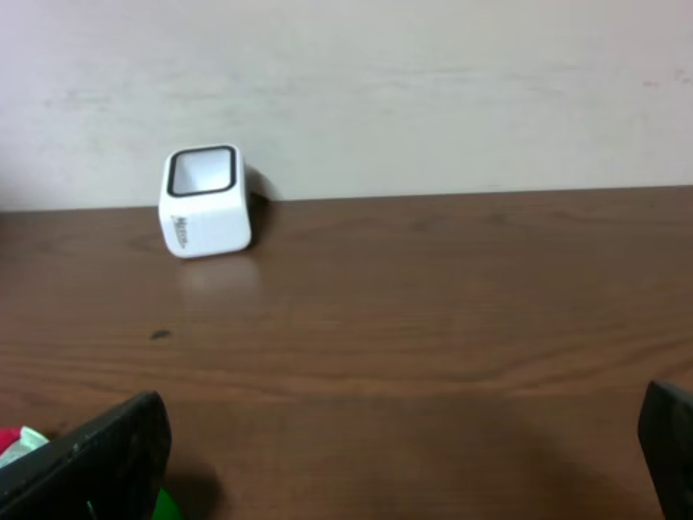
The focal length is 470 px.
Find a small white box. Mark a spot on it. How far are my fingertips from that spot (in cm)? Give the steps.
Where the fingertips would meet: at (394, 430), depth ≈ 9.5 cm
Small white box: at (202, 200), depth ≈ 46.8 cm
Ahead = object depth − fingertip depth = 46.8 − 9.5 = 37.3 cm
Right of the fingertips ≈ -19.3 cm
Down from the fingertips ≈ -9.3 cm
Straight-line distance = √(ahead² + right² + down²) = √(37.3² + (-19.3)² + (-9.3)²) = 43.0 cm
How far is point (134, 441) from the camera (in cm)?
8.3
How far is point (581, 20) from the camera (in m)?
0.493
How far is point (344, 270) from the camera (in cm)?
46.1
